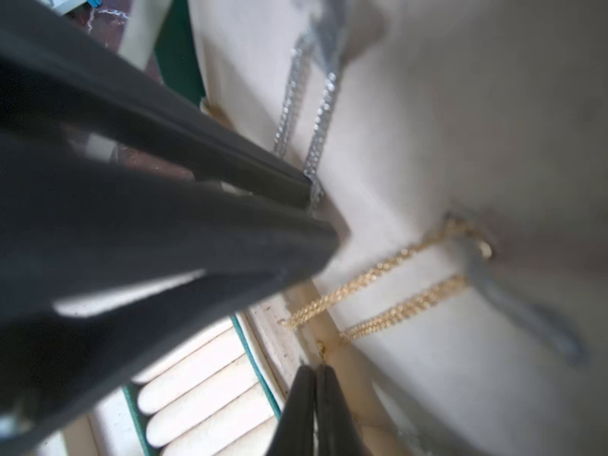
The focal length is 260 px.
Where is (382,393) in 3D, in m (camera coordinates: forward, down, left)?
(0.093, 0.057, -0.029)

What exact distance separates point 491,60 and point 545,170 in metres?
0.016

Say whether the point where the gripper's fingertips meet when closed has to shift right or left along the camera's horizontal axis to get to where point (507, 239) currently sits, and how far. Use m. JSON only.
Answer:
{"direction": "right", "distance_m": 0.028}

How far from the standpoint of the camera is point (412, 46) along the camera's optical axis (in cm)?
4.0

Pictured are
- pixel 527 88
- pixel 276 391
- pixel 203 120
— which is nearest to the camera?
pixel 527 88

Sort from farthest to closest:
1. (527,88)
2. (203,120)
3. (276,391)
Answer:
(276,391) → (203,120) → (527,88)

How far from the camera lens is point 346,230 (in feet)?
0.238

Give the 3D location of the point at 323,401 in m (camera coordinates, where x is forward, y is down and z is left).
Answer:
(0.064, 0.041, -0.005)

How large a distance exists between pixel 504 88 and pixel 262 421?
0.083 metres

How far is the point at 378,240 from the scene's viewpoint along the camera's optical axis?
0.210ft

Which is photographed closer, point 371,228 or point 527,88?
point 527,88

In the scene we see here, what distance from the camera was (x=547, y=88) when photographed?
3.0 cm

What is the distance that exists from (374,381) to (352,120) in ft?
0.282

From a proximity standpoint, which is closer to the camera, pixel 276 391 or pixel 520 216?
pixel 520 216

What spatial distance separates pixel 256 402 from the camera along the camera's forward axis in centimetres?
12.7

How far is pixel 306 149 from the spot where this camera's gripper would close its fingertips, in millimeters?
75

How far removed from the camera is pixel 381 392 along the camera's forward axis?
3.67 inches

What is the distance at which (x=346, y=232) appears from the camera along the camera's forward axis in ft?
0.239

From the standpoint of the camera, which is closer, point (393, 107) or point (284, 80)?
point (393, 107)

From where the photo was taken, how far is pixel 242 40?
7.5 cm

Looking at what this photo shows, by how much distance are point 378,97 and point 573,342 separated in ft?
0.166

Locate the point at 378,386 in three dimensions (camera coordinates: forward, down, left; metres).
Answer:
(0.093, 0.054, -0.028)

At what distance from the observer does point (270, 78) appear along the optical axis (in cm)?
7.2

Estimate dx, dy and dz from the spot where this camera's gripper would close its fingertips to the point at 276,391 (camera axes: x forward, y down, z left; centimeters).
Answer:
(-1.6, -0.4, 1.3)

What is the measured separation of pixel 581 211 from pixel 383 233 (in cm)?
3.4
